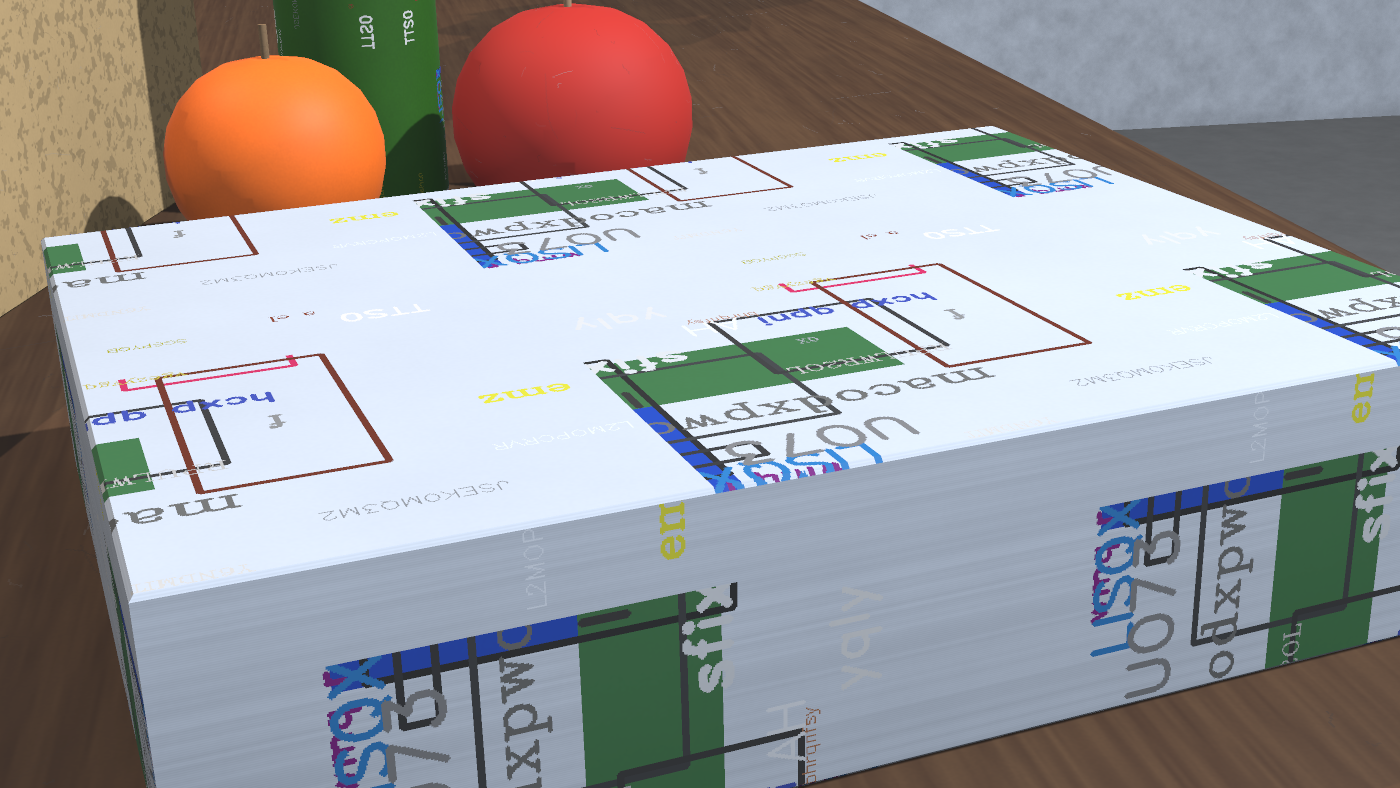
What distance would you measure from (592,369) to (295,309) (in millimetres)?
69

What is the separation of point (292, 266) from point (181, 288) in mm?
23

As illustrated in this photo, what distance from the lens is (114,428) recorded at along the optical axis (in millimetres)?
287

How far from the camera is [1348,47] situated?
420.5 cm

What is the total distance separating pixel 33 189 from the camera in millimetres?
534

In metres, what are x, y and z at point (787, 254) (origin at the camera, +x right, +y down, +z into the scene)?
(0.018, -0.028, 0.369)

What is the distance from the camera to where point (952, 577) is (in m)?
0.280

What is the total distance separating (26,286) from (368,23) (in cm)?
13.6

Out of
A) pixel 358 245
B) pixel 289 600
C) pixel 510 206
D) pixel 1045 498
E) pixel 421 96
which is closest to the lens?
pixel 289 600

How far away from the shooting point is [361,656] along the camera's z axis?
246 mm

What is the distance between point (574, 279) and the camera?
356 millimetres

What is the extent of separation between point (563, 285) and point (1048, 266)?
3.75 inches

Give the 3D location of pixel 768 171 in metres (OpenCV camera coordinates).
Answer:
(0.016, -0.053, 0.435)

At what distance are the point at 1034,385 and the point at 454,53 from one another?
2.154ft

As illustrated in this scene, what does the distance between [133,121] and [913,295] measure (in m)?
0.352

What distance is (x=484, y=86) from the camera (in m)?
0.556

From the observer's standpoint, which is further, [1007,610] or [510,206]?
[510,206]

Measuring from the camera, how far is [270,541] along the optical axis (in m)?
0.246

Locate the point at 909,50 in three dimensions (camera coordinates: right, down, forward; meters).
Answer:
(0.102, -0.167, 0.881)

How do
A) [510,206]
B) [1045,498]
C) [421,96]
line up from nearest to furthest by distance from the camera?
[1045,498], [510,206], [421,96]

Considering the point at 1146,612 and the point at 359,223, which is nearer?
the point at 1146,612

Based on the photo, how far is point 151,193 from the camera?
24.21 inches
